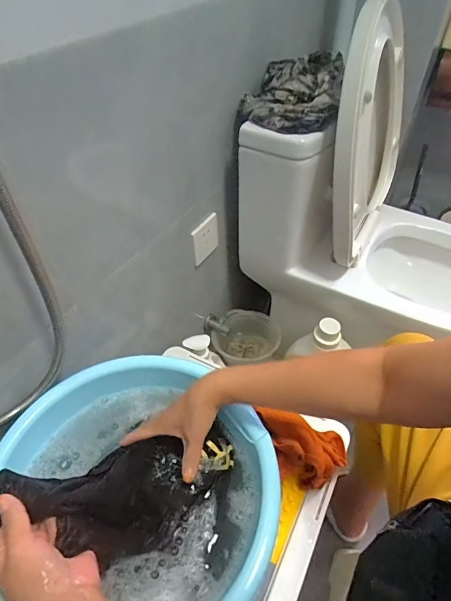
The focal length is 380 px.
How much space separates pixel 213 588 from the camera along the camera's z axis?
0.418 metres

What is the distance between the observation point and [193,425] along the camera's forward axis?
47.5 centimetres

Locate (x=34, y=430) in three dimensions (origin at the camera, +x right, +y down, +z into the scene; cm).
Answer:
(-26.8, 18.3, 53.4)

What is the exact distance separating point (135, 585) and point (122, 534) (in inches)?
2.04

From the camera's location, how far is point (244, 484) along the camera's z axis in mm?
495

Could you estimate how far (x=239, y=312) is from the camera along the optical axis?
1009mm

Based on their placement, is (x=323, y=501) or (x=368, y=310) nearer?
(x=323, y=501)

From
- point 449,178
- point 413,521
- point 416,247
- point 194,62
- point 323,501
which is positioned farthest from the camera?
point 449,178

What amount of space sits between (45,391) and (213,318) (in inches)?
20.72

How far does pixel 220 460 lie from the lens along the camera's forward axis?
51.4 cm

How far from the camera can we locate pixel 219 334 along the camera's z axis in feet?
3.246

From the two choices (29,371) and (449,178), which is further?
(449,178)

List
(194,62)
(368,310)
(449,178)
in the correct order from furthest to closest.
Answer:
(449,178) > (368,310) > (194,62)

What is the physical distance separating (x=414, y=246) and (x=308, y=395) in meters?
0.731

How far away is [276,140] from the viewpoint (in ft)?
2.146

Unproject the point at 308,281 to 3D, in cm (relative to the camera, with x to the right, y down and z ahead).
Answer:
(18.5, -4.2, 83.7)

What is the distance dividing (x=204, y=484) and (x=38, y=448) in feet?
0.765

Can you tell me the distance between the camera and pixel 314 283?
0.834 metres

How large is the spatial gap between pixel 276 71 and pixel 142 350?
647 mm

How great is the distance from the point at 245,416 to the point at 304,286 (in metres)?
0.412

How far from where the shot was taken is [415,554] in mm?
390

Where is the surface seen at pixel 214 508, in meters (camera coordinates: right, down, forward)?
(-0.014, 0.259, 0.474)

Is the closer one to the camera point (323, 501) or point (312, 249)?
point (323, 501)
